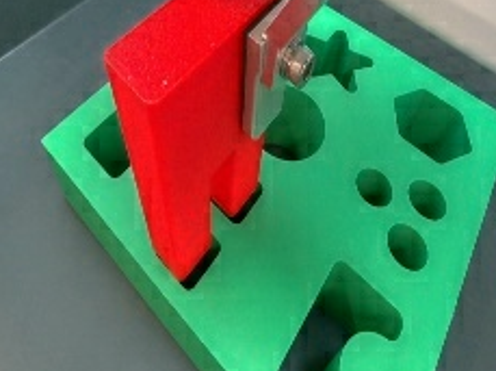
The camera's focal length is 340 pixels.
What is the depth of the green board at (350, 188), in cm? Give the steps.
Actual size ~ 24.8 cm
Edges: (169, 331), (469, 95)
Apparent size = sqrt((469 - 169)**2 + (331 - 95)**2) = 382 px
Distance = focal length * actual size / apparent size = 340 * 24.8 / 382 = 22.1 cm
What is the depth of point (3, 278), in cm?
22.5
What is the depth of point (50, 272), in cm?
22.8
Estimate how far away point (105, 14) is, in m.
0.365
